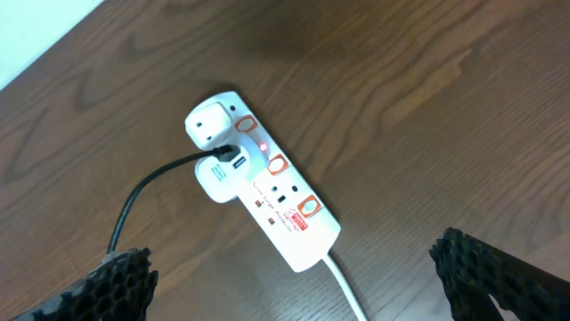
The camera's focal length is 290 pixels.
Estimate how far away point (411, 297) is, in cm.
29.9
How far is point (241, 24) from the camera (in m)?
0.344
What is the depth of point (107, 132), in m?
0.360
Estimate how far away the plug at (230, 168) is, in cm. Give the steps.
Real size ≈ 6.6 cm
Endpoints: (203, 189), (258, 148)
Size in pixels = √((258 - 203)² + (189 - 148)²) = 69 px
Depth = focal length × real size / size in pixels = 290 × 6.6 / 69 = 27.7 cm
